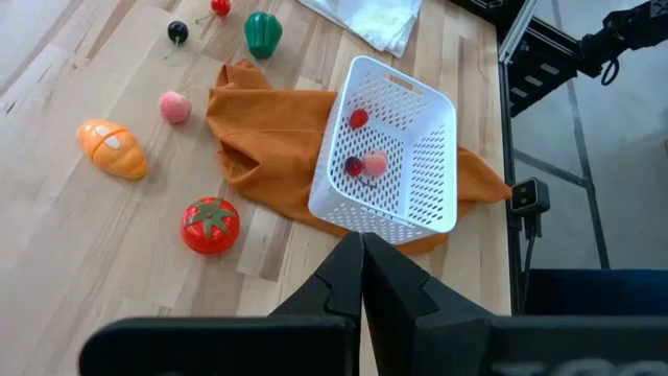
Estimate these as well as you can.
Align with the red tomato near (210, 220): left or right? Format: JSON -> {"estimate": "left"}
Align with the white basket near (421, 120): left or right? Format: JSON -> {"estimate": "right"}
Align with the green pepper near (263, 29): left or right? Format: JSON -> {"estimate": "left"}
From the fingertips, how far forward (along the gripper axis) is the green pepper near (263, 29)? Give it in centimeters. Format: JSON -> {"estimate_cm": 38.0}
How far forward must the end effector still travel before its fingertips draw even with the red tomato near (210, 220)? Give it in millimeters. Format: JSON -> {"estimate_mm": 184}
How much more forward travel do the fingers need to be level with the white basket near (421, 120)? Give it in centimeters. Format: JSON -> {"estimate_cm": 37.2}
